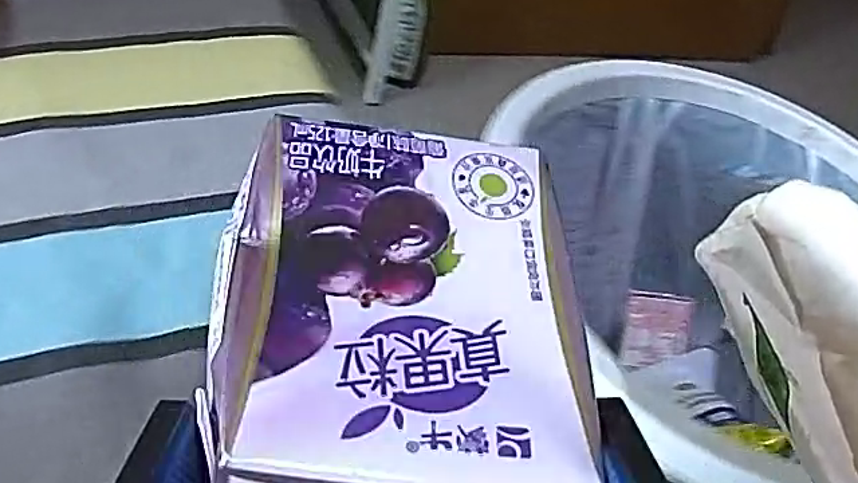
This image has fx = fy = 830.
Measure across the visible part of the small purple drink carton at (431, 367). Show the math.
True span ≈ 5.3 cm
Edges: (207, 339), (592, 388)
Span in the image = √((592 - 207)² + (388 - 339)²) = 388 px
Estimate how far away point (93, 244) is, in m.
0.237
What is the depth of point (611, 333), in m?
0.425
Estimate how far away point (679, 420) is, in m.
0.221
